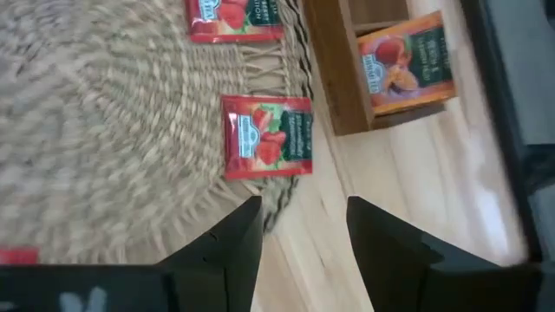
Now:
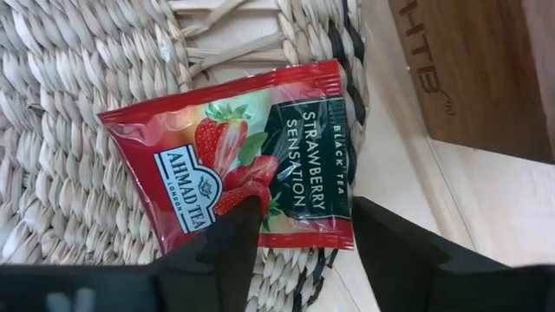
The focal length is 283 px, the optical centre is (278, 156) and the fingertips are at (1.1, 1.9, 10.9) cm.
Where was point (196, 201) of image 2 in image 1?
[248, 140]
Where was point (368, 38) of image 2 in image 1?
[315, 92]
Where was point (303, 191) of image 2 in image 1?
[294, 147]
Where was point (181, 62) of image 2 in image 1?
[245, 86]
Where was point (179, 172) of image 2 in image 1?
[244, 125]
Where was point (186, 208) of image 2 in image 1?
[243, 143]
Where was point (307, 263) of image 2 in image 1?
[286, 185]
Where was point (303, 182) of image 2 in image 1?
[294, 144]
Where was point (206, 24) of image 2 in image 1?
[257, 74]
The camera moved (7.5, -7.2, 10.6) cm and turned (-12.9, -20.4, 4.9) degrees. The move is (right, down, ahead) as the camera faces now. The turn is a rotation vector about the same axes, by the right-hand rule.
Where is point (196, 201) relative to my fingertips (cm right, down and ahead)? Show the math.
In image 1: (248, 140)
Lens distortion: small
Corrected for the turn = (248, 140) rotated by (12.9, 20.4, -4.9) degrees = (347, 71)
Parallax in x = 347 − 196 = 151 px
Pixels from centre = 347 − 278 = 69 px
Depth = (focal length × move right − pixels from centre × move ahead) / parallax = (283 × 7.5 − 69 × 10.6) / 151 = (2122.5 − 731.4) / 151 = 1391.1 / 151 = 9.2 cm
Right of the camera = (x − centre x) × depth / focal length = (196 − 278) × 9.2 / 283 = -2.7 cm
Down from the camera = (y − centre y) × depth / focal length = (201 − 156) × 9.2 / 283 = 1.5 cm
Offset = (right, down, depth) − fingertips = (-2.7, 1.5, 9.2) − (1.1, 1.9, 10.9) = (-3.8, -0.4, -1.7) cm
Would closing now pinch that exact spot? maybe
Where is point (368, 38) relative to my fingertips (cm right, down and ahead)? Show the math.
In image 1: (315, 92)
Lens distortion: small
Corrected for the turn = (315, 92) rotated by (12.9, 20.4, -4.9) degrees = (426, -2)
Parallax in x = 426 − 368 = 58 px
Pixels from centre = 426 − 278 = 148 px
Depth = (focal length × move right − pixels from centre × move ahead) / parallax = (283 × 7.5 − 148 × 10.6) / 58 = (2122.5 − 1568.8) / 58 = 553.7 / 58 = 9.5 cm
Right of the camera = (x − centre x) × depth / focal length = (368 − 278) × 9.5 / 283 = 3.0 cm
Down from the camera = (y − centre y) × depth / focal length = (38 − 156) × 9.5 / 283 = -4.0 cm
Offset = (right, down, depth) − fingertips = (3.0, -4.0, 9.5) − (1.1, 1.9, 10.9) = (1.9, -5.9, -1.4) cm
Would closing now pinch that exact spot? no
